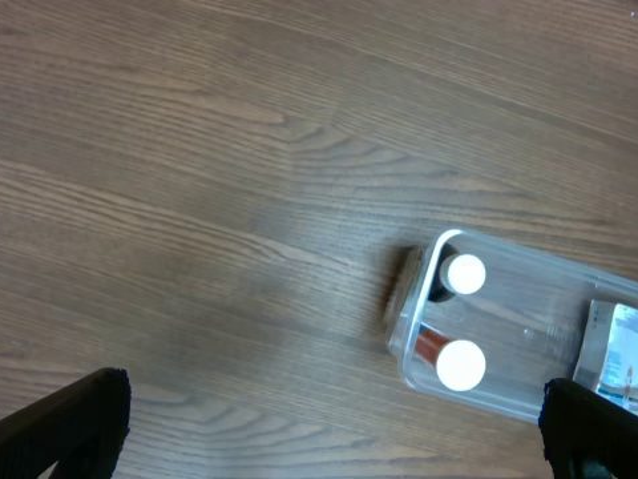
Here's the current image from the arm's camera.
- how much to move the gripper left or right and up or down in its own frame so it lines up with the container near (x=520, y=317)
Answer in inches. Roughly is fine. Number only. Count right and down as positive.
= 8, 8
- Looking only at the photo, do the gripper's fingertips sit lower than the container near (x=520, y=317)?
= yes
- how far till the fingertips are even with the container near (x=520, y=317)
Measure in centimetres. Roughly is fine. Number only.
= 30
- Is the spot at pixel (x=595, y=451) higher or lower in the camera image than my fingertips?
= lower
